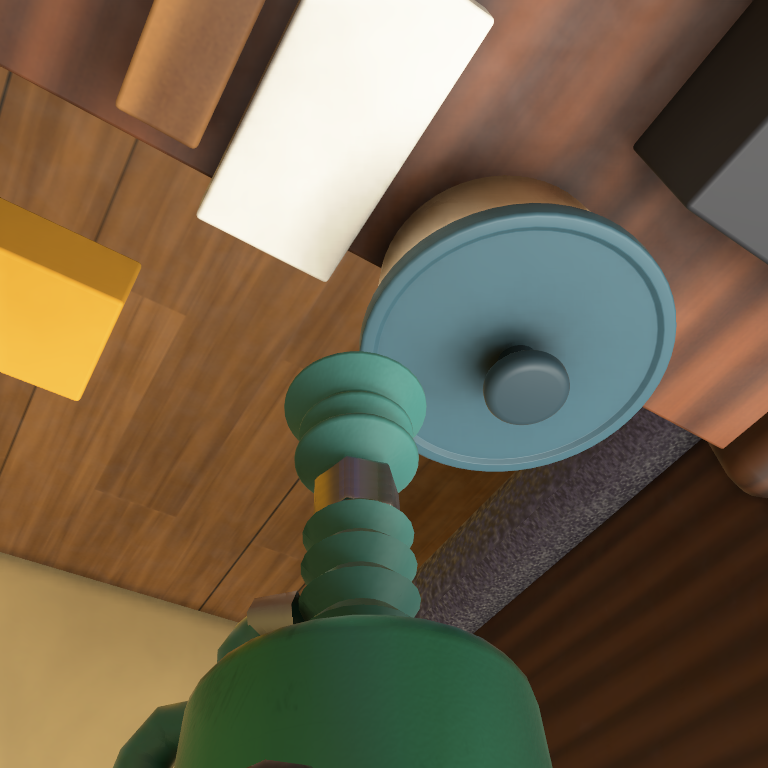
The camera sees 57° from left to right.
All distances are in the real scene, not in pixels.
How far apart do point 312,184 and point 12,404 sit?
50.00 inches

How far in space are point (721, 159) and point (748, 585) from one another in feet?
1.77

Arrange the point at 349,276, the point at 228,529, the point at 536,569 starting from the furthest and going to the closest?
the point at 228,529 → the point at 349,276 → the point at 536,569

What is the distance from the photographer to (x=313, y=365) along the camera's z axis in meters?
0.12

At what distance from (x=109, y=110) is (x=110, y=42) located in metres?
0.03

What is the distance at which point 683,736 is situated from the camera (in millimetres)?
649

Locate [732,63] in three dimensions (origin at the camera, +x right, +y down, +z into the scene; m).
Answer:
(0.124, -0.114, 0.252)

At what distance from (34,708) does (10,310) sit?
142.9cm

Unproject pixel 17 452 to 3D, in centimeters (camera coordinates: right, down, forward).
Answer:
(-73.4, 13.7, 141.8)

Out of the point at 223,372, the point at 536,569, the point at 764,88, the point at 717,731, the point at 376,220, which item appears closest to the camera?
the point at 764,88

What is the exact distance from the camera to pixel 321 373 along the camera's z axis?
11.7cm

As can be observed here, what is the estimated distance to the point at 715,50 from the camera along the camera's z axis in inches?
10.41

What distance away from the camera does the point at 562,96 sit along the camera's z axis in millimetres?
276

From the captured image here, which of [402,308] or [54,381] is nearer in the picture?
[402,308]

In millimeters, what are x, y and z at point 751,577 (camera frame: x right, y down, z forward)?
(339, 179, 653)

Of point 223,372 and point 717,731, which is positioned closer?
point 717,731

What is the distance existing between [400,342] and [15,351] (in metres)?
0.16

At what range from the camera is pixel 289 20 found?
0.25 metres

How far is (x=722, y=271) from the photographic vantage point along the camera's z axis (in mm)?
328

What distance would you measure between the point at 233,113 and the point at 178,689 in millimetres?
1601

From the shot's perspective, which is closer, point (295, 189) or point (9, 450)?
point (295, 189)

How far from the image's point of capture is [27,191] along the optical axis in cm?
108.9

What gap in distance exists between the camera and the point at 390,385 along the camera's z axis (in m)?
0.12
